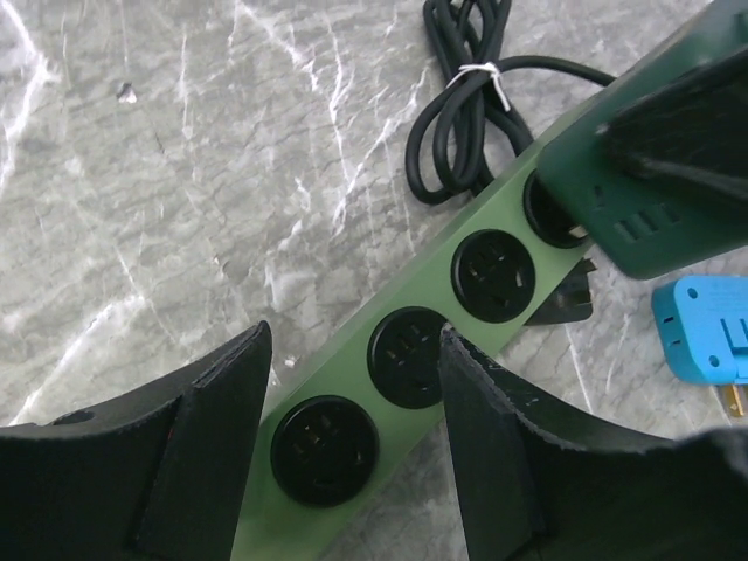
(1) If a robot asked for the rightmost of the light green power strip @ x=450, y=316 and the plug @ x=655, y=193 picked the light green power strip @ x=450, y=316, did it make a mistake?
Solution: yes
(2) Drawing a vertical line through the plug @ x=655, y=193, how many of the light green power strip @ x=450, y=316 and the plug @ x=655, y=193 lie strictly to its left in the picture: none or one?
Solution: one
